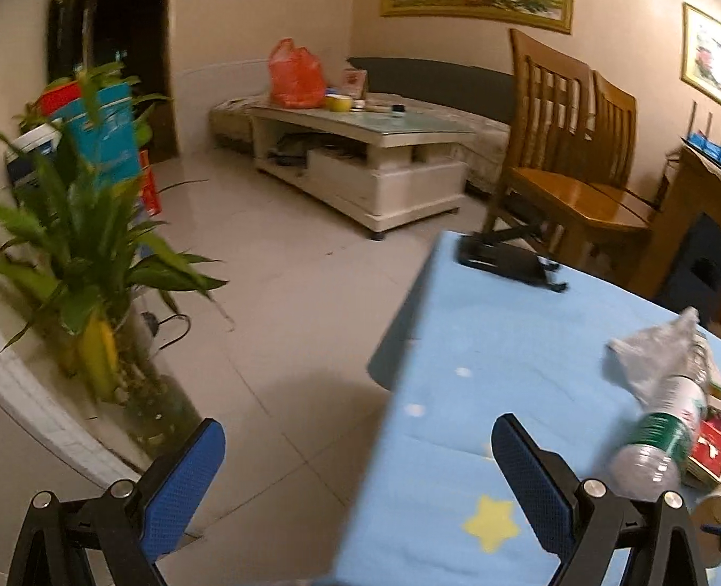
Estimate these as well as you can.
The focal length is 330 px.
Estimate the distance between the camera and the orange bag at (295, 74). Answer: 144 cm.
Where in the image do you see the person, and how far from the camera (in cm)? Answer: I'd need a view that shows the person, and this one doesn't.
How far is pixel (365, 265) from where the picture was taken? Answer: 118 cm.
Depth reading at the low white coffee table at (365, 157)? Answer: 132 cm.
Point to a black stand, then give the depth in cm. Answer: (508, 261), 38 cm
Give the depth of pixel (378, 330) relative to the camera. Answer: 94 cm.
